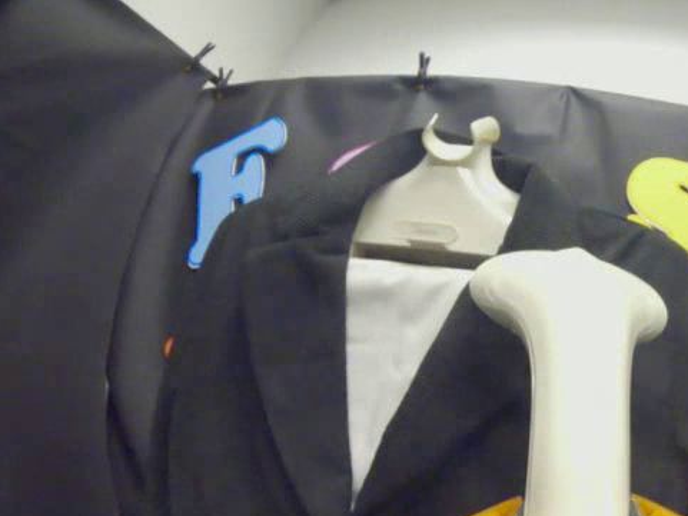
how far is it the cream garment steamer near column 574, row 465 to the dark jacket near column 271, row 422
Answer: Approx. 21.2 cm.
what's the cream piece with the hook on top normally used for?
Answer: Hanging up clothes
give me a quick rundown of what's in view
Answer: A dark jacket with a white inside is on a cream hanger, with a cream T-shaped device in front of it at the lower right. Behind it is a black sheet held up by clips, with a blue letter F and other colourful shapes on it. Bits of orange show at the bottom edge, on either side of the device.
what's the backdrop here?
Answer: Black sheeting clipped up along its top edge
